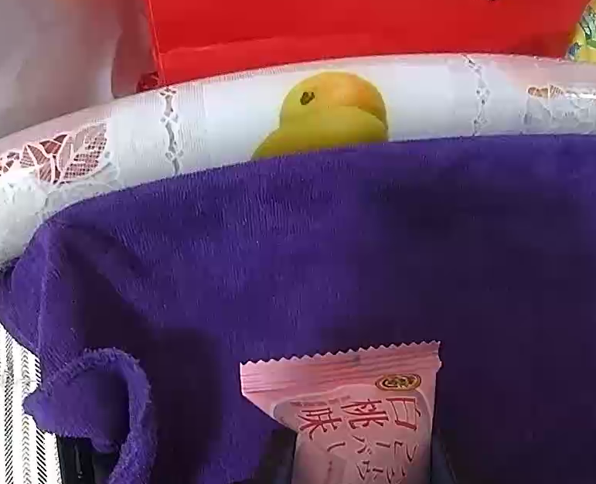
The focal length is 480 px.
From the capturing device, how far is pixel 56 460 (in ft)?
0.477

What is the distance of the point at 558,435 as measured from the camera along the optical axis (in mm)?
146

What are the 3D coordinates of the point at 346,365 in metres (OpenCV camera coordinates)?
(0.012, 0.031, 0.116)

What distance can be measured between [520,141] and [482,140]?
0.065 feet

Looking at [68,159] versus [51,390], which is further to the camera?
[68,159]

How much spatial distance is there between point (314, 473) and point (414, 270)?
0.101m

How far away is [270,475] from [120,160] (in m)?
0.122

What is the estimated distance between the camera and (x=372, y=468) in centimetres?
10.7

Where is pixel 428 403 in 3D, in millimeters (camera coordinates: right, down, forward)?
(32, 40, 109)

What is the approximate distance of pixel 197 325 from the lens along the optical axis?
17.0 centimetres

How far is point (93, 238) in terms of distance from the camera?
0.529ft

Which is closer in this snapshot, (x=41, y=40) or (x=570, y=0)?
(x=41, y=40)

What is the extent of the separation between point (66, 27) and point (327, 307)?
0.168 metres

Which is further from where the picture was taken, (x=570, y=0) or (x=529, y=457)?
(x=570, y=0)

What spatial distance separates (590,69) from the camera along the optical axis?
19.4 centimetres

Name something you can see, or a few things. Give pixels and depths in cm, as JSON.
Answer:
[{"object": "pink peach-flavour snack packet", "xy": [363, 467], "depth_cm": 10.7}, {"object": "purple towel", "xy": [448, 266], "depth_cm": 18.8}, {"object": "fruit-printed roll", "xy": [185, 150], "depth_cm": 16.7}]

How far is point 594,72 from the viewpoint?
193 mm

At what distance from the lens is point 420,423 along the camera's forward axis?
0.353 ft
